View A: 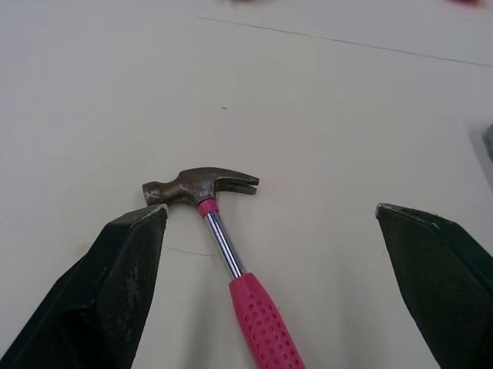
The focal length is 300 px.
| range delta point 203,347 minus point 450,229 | 82 mm |
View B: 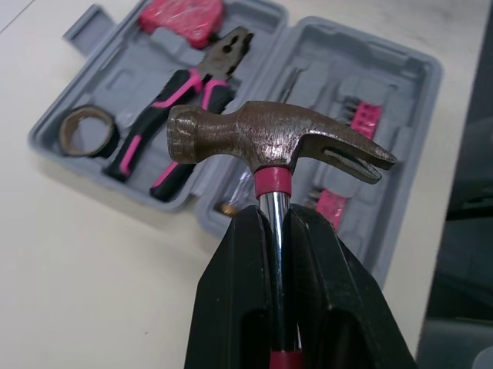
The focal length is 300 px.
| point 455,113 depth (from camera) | 241 mm |
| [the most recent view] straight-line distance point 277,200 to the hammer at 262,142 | 20 mm |
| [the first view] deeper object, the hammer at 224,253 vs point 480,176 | Point 480,176 |
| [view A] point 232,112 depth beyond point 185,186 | 56 mm |
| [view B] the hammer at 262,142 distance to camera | 101 mm |
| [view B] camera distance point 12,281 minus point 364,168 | 80 mm |
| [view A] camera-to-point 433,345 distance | 73 mm |
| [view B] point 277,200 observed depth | 95 mm |
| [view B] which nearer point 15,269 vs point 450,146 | Point 15,269 |
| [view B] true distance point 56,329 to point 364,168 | 191 mm |
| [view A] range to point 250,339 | 145 mm |
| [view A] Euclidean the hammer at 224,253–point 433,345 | 117 mm |
